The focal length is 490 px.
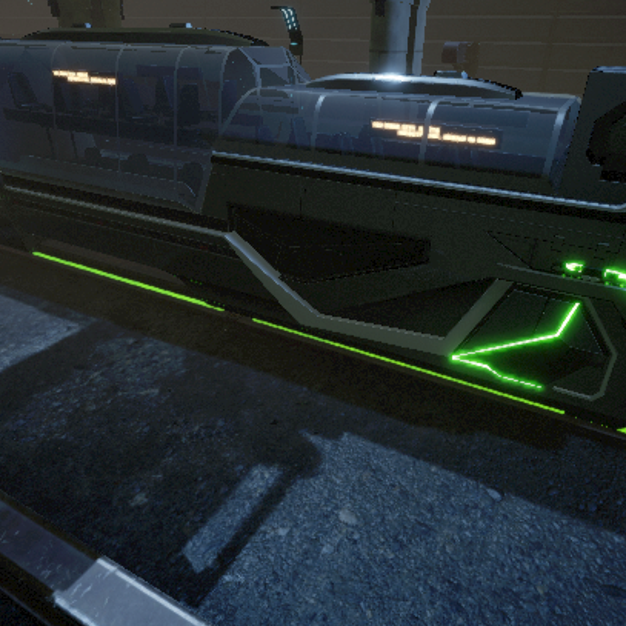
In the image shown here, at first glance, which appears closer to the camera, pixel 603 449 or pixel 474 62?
pixel 603 449

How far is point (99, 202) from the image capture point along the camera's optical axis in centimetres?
1066

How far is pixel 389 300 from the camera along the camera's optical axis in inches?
320

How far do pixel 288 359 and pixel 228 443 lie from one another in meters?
2.71

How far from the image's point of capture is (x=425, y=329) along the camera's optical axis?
8440 mm

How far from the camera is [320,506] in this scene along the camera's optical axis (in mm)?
7346

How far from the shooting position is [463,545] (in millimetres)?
6762

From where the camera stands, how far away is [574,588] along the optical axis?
20.4 ft

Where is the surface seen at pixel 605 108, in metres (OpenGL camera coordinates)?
(3.51, 2.45, -5.81)

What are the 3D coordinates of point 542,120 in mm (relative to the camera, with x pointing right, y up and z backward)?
(10104, 8448, -21382)

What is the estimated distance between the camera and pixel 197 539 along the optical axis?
6.89 metres

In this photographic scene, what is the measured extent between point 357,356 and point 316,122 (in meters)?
4.91

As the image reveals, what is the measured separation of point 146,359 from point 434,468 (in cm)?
640

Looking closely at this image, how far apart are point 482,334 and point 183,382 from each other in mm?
5847

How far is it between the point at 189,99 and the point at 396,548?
8.42 m

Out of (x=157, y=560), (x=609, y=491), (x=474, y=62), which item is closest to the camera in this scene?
(x=157, y=560)

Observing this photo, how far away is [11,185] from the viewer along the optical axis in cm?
1200

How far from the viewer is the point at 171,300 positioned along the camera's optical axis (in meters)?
12.7

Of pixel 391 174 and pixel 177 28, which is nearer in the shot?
pixel 391 174

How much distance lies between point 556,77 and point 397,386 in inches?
691

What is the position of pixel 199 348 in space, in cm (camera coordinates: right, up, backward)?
(-253, -80, -1111)

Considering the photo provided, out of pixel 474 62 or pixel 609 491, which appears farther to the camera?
pixel 474 62

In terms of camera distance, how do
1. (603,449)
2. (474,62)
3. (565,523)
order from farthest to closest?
(474,62) > (603,449) > (565,523)
